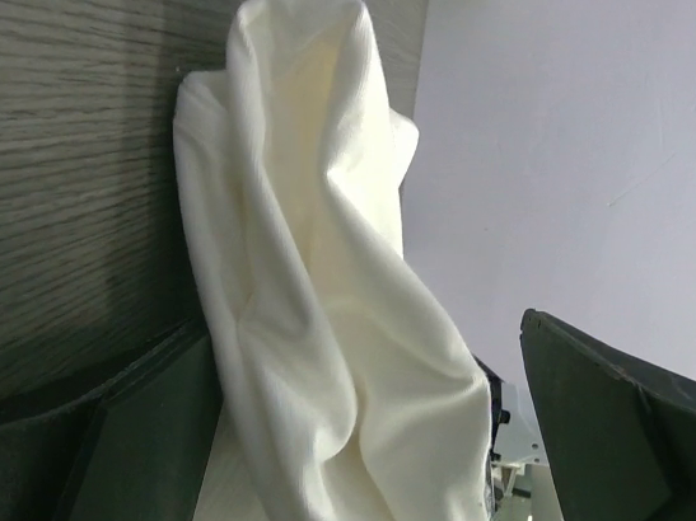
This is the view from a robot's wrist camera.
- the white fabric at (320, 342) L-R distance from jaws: 13 mm to the left
